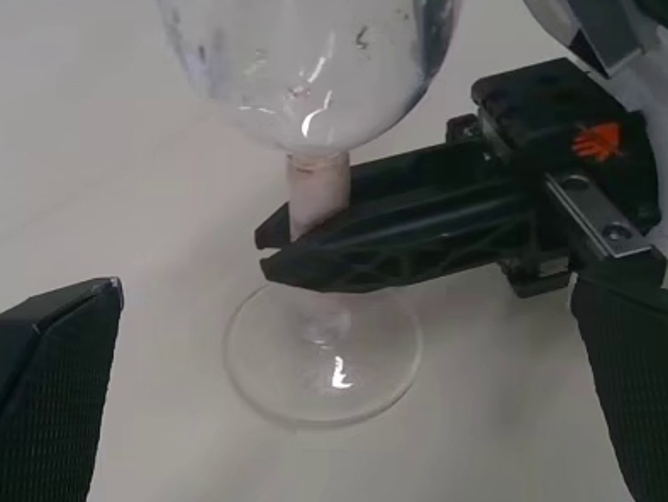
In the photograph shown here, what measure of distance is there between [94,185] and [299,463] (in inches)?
6.67

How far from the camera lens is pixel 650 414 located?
0.274 feet

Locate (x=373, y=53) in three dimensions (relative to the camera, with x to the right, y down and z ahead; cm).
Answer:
(0.8, -3.9, 13.0)

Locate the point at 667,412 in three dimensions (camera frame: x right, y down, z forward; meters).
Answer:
(0.039, 0.019, 0.080)

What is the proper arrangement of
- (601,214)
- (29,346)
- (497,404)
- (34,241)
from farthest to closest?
(34,241) → (497,404) → (601,214) → (29,346)

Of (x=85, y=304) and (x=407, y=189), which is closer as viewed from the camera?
(x=85, y=304)

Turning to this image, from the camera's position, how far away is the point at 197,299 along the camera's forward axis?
0.245m

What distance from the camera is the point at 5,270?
0.859 ft

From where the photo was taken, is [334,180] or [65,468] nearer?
[65,468]

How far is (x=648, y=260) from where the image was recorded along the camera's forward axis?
5.84 inches

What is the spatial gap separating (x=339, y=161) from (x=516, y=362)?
98 millimetres

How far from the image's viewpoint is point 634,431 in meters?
0.087

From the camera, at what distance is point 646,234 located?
179 mm

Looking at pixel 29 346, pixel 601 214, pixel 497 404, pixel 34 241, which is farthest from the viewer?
pixel 34 241

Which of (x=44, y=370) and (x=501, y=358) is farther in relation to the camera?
(x=501, y=358)

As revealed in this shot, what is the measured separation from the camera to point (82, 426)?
0.082 m

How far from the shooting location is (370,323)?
9.15 inches

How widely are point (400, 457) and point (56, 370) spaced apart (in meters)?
0.141

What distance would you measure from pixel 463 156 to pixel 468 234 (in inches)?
1.20

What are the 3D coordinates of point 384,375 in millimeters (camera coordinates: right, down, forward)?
(16, 40, 217)

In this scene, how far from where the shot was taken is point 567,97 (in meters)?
0.177

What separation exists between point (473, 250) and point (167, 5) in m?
0.094
